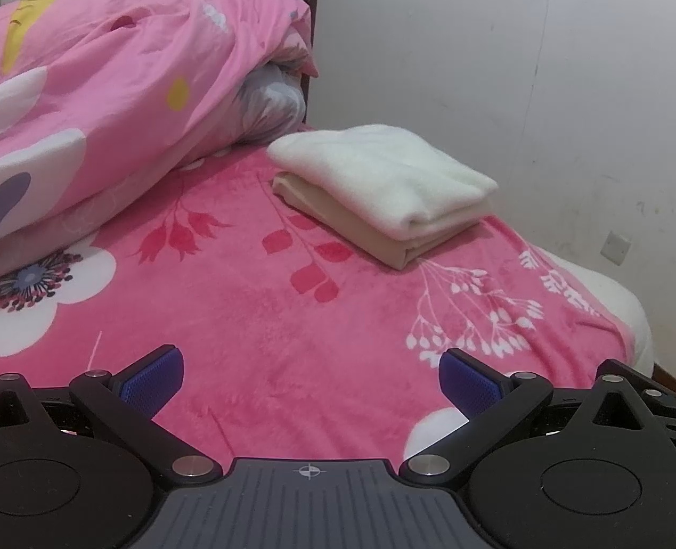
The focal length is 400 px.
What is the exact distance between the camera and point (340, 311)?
0.407 m

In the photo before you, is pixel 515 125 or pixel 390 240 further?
pixel 515 125

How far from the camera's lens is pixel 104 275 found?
1.332ft

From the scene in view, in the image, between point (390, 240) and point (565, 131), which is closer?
point (390, 240)

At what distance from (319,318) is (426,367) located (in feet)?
0.381

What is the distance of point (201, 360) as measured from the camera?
331mm

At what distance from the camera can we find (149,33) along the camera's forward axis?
0.454 m

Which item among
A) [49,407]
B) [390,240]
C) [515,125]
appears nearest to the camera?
[49,407]

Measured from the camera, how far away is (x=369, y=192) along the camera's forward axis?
45.5 centimetres

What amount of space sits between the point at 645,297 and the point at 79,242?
1433mm

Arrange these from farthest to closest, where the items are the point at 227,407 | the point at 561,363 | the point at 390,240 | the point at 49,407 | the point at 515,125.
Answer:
the point at 515,125
the point at 390,240
the point at 561,363
the point at 227,407
the point at 49,407

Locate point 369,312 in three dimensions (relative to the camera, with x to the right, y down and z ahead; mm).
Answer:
(33, 39, 409)

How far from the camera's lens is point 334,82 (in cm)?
180.3

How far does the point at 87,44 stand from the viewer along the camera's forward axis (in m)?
0.390

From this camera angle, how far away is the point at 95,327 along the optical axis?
34.1cm

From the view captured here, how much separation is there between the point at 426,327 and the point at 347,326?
8.2 centimetres

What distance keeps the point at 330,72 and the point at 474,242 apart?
158.7 centimetres

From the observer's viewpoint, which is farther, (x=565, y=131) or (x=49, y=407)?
(x=565, y=131)

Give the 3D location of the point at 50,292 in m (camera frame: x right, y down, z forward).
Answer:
(-0.322, 0.024, 0.364)

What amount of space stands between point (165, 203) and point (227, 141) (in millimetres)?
216

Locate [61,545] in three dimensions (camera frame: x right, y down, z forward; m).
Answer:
(-0.037, 0.038, 0.035)

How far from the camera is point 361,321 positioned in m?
0.395

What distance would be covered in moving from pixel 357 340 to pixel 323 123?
5.946 feet
